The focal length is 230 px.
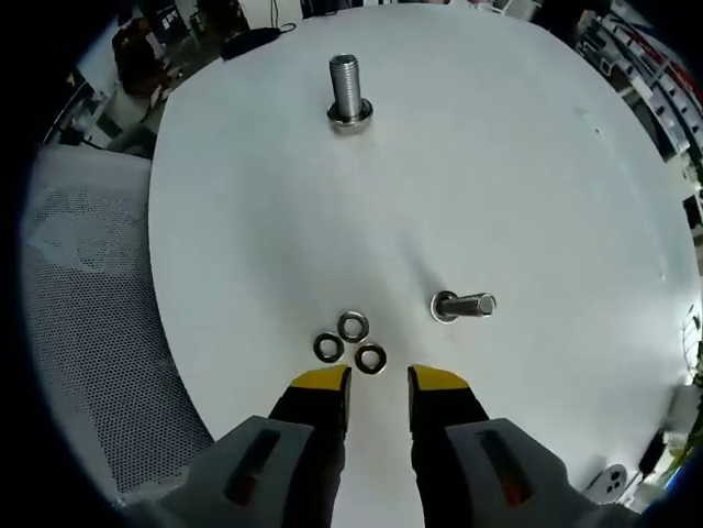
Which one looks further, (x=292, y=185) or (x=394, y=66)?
(x=394, y=66)

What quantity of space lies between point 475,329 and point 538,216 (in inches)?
4.16

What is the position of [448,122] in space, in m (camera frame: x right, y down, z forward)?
(0.069, -0.122, 0.164)

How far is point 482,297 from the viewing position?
0.257 ft

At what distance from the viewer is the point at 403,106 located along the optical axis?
16.8cm

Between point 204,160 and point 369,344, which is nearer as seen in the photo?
point 369,344

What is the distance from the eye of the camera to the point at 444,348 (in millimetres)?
132

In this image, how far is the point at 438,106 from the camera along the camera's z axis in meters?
0.17

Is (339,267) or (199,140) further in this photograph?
(199,140)

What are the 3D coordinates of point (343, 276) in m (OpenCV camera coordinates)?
(-0.015, 0.007, 0.142)

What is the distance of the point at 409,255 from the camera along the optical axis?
0.469 ft

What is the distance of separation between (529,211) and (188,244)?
277 mm

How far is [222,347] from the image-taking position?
5.33 inches

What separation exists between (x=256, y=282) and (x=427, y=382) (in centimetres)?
12.0

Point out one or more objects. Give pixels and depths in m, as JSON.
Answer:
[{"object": "round white counter", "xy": [527, 164], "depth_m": 0.155}]

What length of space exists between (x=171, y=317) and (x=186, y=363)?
0.04 metres

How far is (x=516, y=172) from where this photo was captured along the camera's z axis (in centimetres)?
15.3

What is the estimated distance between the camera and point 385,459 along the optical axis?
11.8cm
